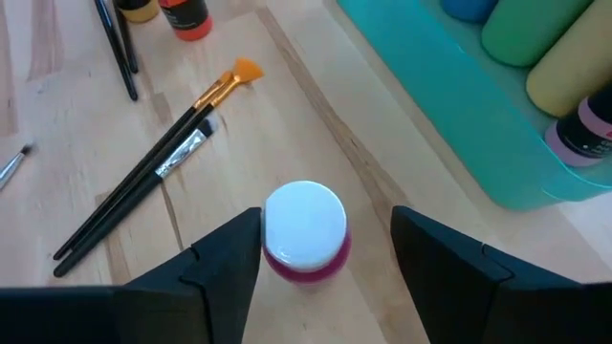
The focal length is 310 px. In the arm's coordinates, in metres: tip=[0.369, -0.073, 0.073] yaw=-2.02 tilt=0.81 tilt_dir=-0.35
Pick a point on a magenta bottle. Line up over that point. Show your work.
Magenta bottle: at (306, 234)
Where the gripper would land: (332, 221)
Error right in the picture ≈ -0.007 m
Error up in the picture ≈ -0.008 m
Picture right, in the arm's axes = (cos(yaw), sin(yaw)) = (cos(-2.02), sin(-2.02)) = (-0.434, -0.901)
Picture up, in the arm's axes = (-sin(yaw), cos(yaw)) = (0.901, -0.434)
Move = error right × picture right + error up × picture up = -0.007 × (-0.434, -0.901) + (-0.008) × (0.901, -0.434) = (-0.004, 0.010) m
Target = tip + move = (0.369, -0.073) + (-0.004, 0.010) = (0.365, -0.063) m
Length of the move = √((-0.004)² + 0.010²) = 0.011 m
Lined up to begin with (within 0.02 m)? 0.011 < 0.02, so yes
